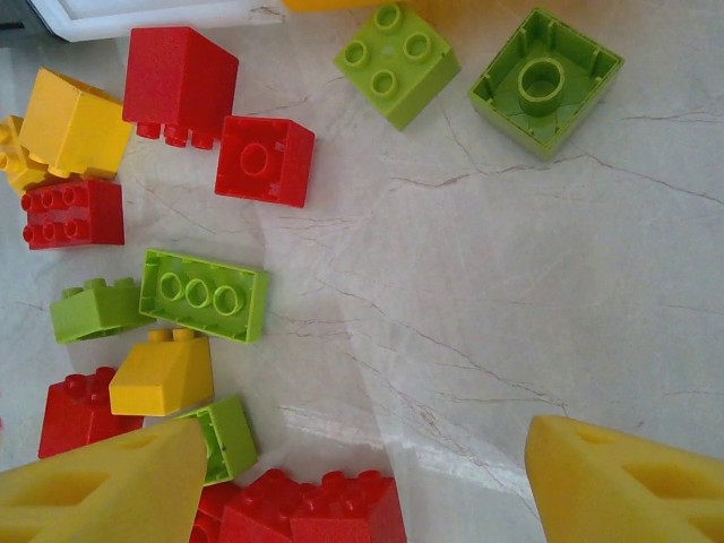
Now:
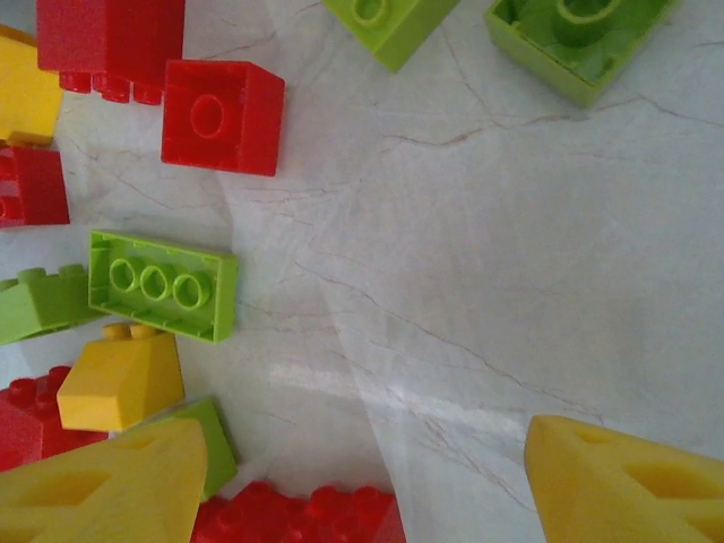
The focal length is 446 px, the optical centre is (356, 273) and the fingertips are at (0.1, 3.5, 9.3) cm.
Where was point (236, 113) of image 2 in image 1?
[278, 157]
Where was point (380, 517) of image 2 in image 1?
[380, 496]
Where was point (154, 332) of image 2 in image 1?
[193, 335]
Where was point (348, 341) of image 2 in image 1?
[358, 344]
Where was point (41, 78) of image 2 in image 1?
[113, 127]
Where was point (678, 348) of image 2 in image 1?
[623, 349]
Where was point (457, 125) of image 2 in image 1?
[449, 171]
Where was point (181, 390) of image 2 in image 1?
[211, 388]
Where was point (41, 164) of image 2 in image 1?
[107, 194]
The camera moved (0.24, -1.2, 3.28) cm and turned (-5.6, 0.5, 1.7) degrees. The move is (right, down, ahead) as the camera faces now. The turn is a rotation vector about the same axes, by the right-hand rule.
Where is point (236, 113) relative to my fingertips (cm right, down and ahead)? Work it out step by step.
Match in image 1: (278, 157)
Lens distortion: small
Corrected for the turn = (278, 157) rotated by (5.6, -0.5, -1.7) degrees = (267, 111)
Parallax in x = 267 − 236 = 31 px
Pixels from centre = 267 − 356 = -89 px
Depth = (focal length × move right − pixels from centre × move ahead) ÷ parallax = (446 × 0.24 − (-89) × 3.28) ÷ 31 = (107.04 − (-291.92)) ÷ 31 = 398.96 ÷ 31 = 12.9 cm
Right of the camera = (x − centre x) × depth ÷ focal length = (236 − 356) × 12.9 ÷ 446 = -3.5 cm
Down from the camera = (y − centre y) × depth ÷ focal length = (113 − 273) × 12.9 ÷ 446 = -4.6 cm
Offset = (right, down, depth) − fingertips = (-3.5, -4.6, 12.9) − (0.1, 3.5, 9.3) = (-3.6, -8.1, 3.6) cm
Would the fingertips close on that exact spot? no
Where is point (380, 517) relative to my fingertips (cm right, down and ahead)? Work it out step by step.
Match in image 1: (380, 496)
Lens distortion: small
Corrected for the turn = (380, 496) rotated by (5.6, -0.5, -1.7) degrees = (381, 443)
Parallax in y = 443 − 517 = -74 px
Pixels from centre = 443 − 273 = 170 px
Depth = (focal length × move down − pixels from centre × move ahead) ÷ parallax = (446 × (-1.2) − 170 × 3.28) ÷ (-74) = (-535.2 − 557.6) ÷ (-74) = -1092.8 ÷ (-74) = 14.8 cm
Right of the camera = (x − centre x) × depth ÷ focal length = (380 − 356) × 14.8 ÷ 446 = 0.8 cm
Down from the camera = (y − centre y) × depth ÷ focal length = (517 − 273) × 14.8 ÷ 446 = 8.1 cm
Offset = (right, down, depth) − fingertips = (0.8, 8.1, 14.8) − (0.1, 3.5, 9.3) = (0.7, 4.6, 5.5) cm
Would the fingertips close on that exact spot? no
